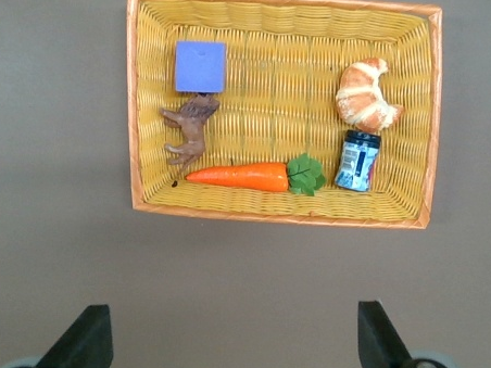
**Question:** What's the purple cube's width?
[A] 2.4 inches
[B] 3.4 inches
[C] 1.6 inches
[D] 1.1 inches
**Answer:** A

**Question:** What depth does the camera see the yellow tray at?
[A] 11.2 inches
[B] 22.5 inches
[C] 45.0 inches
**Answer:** B

